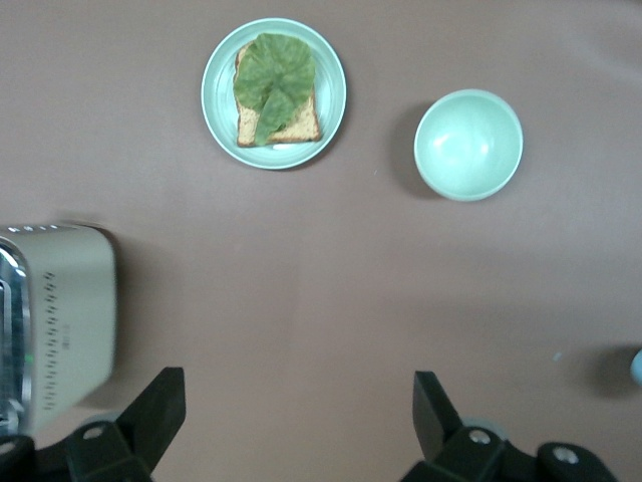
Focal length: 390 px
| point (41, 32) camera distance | 22.0 inches |
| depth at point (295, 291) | 22.7 inches |
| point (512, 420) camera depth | 22.8 inches |
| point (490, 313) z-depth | 22.2 inches |
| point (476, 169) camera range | 20.8 inches |
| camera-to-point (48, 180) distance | 22.8 inches |
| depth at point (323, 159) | 21.9 inches |
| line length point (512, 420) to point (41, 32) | 35.2 inches |
